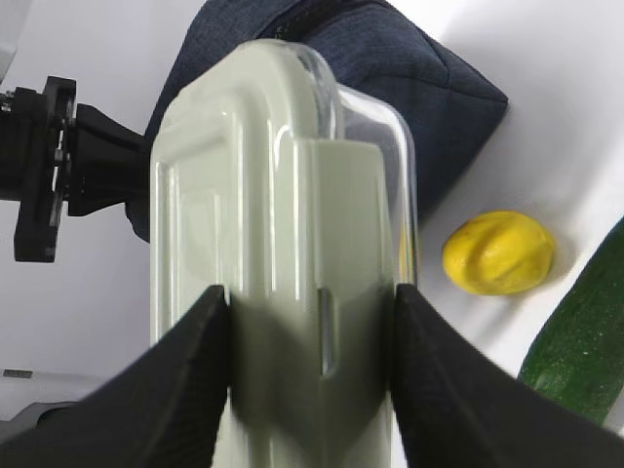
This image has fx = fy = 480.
> How far away from the viewer does the lunch box at column 274, row 175 sit? In cm, please. Tell me briefly.
Roughly 10.0 cm.
> Estimate the distance that separates the point at column 575, row 213 and the lunch box at column 274, row 175. In cm, please. Answer in a sentence.
I'd say 26.6 cm.
> Please report the distance between the lens and the point at column 326, row 430. In cm, please. Answer in a sentence.
It's about 9.3 cm away.
